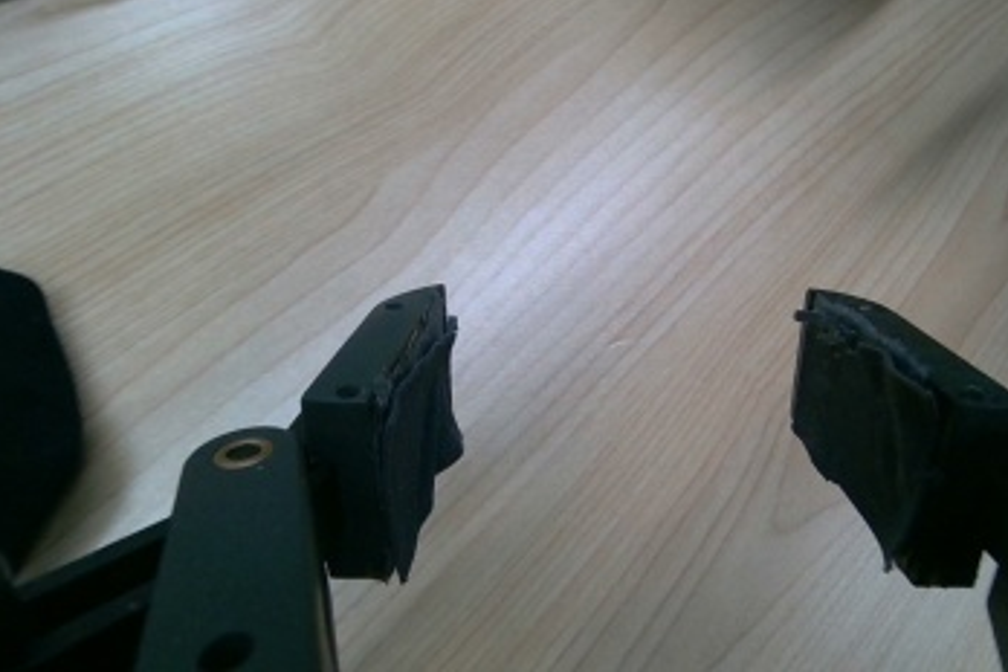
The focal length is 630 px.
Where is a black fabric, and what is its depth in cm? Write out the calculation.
Location: (13, 409)
Edges: (15, 276), (15, 566)
Size in pixels = 566 - 276 = 290 px
Real size ≈ 6.2 cm
Distance = focal length × real size / size in pixels = 630 × 6.2 / 290 = 13.5 cm
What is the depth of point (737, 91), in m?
0.194
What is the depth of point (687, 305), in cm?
16.5
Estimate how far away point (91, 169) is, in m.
0.152
